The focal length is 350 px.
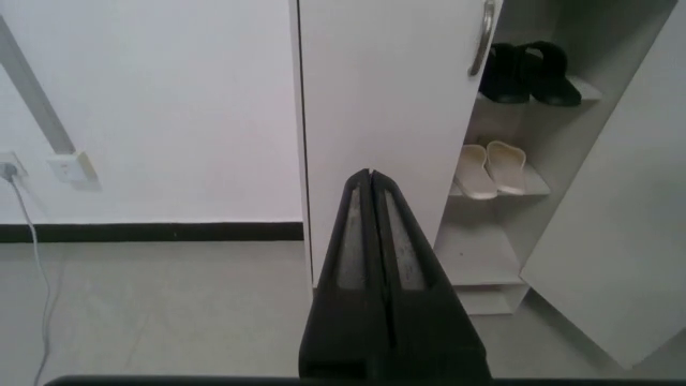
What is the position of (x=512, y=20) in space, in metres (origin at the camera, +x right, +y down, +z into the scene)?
(0.303, -0.312, 0.619)

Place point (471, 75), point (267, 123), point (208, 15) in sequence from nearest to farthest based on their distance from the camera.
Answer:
point (471, 75), point (208, 15), point (267, 123)

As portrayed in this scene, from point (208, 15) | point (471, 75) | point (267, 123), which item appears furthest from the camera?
point (267, 123)

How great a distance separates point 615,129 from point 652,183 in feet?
0.279

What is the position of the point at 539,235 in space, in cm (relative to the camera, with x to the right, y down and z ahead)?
(37.6, 7.2, 66.5)

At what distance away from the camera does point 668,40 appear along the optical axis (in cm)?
40.8

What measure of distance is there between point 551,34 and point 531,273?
1.465ft

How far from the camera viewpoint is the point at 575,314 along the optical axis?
24.52 inches

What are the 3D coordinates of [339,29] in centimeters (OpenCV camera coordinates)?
(-0.3, -17.9, 37.6)

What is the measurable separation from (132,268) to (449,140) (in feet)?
2.605

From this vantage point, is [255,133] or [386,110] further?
[255,133]

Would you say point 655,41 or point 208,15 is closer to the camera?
point 655,41

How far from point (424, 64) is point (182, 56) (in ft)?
1.474

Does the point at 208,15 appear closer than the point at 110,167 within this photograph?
Yes

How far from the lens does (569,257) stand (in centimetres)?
60.0

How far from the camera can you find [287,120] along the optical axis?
706 mm

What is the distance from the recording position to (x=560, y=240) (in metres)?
0.606

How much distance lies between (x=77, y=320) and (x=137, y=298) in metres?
0.121

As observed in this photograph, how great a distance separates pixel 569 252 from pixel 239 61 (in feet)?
2.188

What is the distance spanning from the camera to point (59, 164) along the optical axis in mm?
734

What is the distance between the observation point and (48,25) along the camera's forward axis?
588 millimetres

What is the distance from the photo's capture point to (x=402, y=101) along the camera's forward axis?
43.5cm

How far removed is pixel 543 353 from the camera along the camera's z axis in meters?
0.743
